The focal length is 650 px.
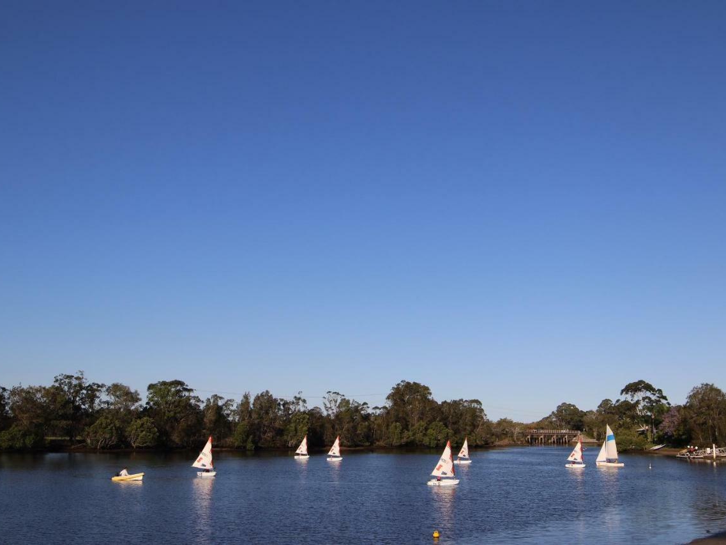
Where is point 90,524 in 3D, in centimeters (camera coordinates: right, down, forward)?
(-1970, 1825, 4710)

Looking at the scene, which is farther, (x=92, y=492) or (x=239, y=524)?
(x=92, y=492)

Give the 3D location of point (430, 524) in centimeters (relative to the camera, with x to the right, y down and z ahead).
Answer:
(509, 1915, 4912)

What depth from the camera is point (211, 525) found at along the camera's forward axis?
157 feet

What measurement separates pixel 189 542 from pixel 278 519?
10.9m

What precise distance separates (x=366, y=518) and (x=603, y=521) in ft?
61.6

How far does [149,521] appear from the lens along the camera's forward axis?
4934 cm

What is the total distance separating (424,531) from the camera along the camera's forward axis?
4610 centimetres

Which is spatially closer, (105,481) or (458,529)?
(458,529)

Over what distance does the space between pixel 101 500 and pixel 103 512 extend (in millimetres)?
7637

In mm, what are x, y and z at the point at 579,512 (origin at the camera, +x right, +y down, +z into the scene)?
(18887, 20963, 56341)

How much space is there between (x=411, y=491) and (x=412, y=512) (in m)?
17.2

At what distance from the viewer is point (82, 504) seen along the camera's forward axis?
57.1m

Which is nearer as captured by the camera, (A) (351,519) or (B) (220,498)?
(A) (351,519)

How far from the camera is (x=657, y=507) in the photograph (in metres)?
58.8

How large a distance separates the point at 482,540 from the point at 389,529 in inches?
282

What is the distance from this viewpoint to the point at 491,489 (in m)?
75.9

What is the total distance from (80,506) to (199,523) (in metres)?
13.9

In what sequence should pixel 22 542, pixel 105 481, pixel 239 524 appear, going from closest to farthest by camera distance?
pixel 22 542 < pixel 239 524 < pixel 105 481

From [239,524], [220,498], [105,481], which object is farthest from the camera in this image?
[105,481]

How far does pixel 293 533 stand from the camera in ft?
147

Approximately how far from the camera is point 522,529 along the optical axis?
1860 inches

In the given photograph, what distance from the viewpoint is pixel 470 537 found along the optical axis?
4382 centimetres
